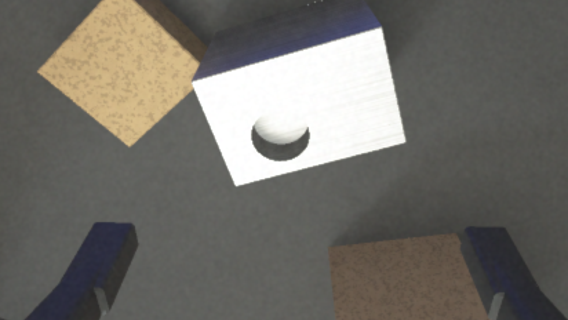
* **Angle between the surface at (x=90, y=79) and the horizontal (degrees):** 0°
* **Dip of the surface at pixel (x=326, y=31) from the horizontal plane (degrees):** 90°
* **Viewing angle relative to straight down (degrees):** 31°
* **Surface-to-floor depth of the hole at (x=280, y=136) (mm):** 16 millimetres
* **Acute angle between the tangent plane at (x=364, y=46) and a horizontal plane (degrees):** 0°
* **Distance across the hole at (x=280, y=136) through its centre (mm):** 26 millimetres
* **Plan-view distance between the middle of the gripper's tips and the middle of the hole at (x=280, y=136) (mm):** 20 millimetres
